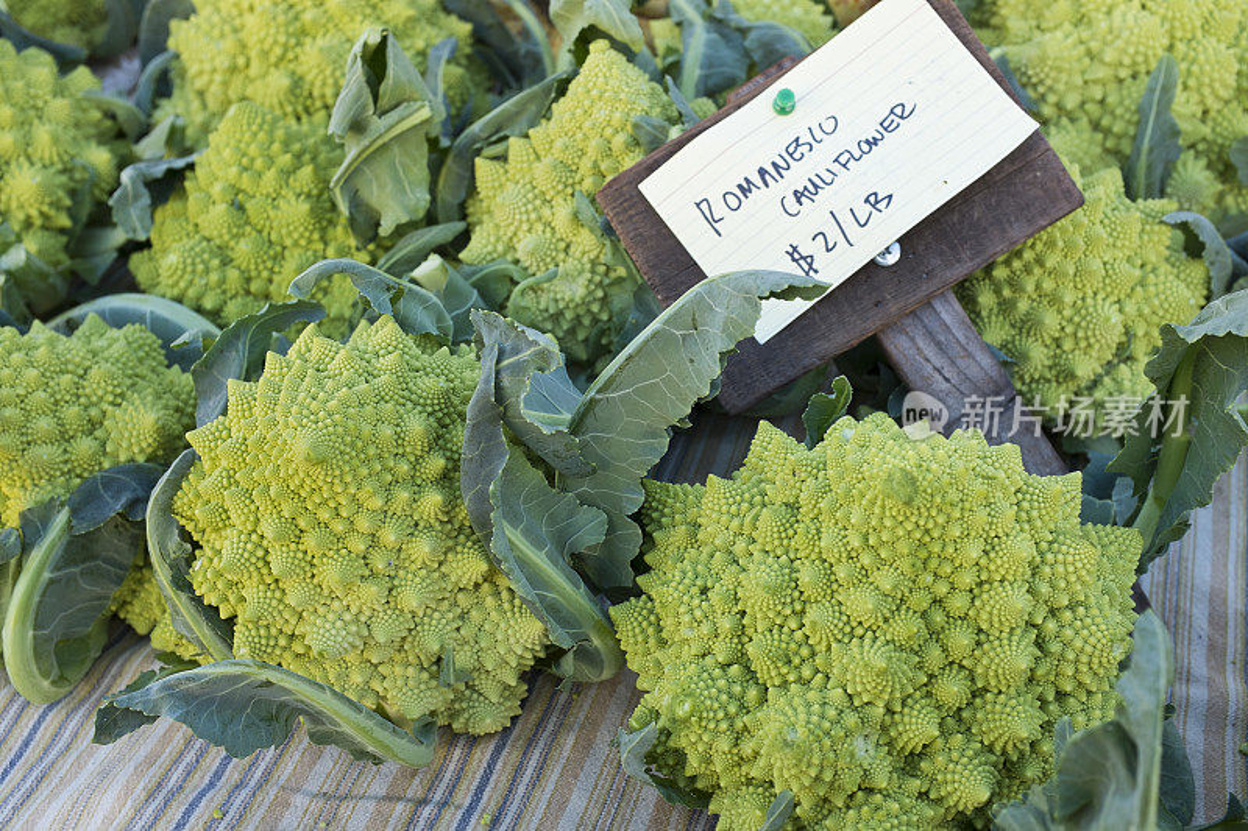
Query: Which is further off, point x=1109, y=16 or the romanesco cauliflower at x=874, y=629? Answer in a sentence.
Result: Comparing point x=1109, y=16 with the romanesco cauliflower at x=874, y=629, the object at greater depth is point x=1109, y=16.
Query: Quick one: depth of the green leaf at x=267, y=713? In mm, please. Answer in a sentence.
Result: Measured from the camera, the green leaf at x=267, y=713 is 427 mm away.
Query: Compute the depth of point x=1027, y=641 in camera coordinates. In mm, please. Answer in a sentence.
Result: The camera's distance to point x=1027, y=641 comes out to 402 mm.
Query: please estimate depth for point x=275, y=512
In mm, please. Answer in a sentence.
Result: Measured from the camera, point x=275, y=512 is 427 mm away.
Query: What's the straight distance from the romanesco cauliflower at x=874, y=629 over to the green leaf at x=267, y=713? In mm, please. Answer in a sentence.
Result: Between the romanesco cauliflower at x=874, y=629 and the green leaf at x=267, y=713, the distance is 205 mm.
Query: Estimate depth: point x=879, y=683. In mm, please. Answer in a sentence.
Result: The estimated depth of point x=879, y=683 from the camera is 396 mm.
